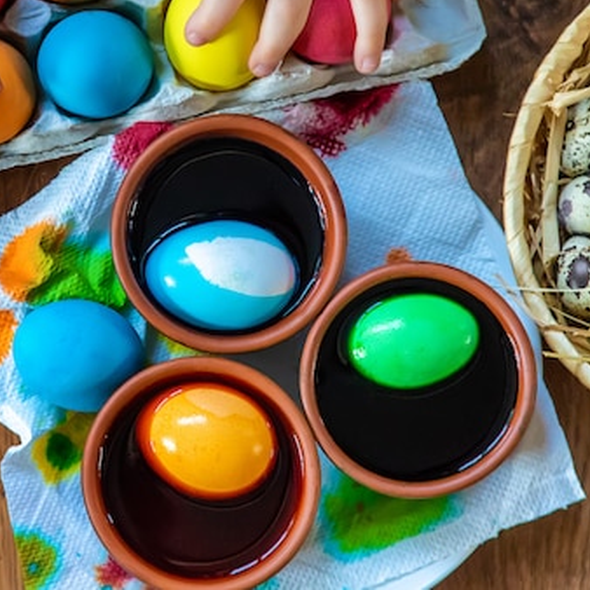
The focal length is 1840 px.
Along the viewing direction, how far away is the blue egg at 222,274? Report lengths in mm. 717
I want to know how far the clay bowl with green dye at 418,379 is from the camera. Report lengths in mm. 728
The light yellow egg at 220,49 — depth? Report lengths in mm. 737
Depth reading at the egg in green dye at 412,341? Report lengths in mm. 719
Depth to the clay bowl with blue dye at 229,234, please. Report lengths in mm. 725
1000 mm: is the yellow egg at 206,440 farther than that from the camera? no
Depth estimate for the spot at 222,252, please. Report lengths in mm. 720
